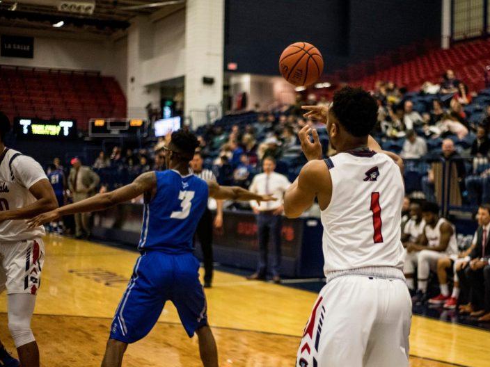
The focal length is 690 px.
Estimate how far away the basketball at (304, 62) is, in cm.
460.9
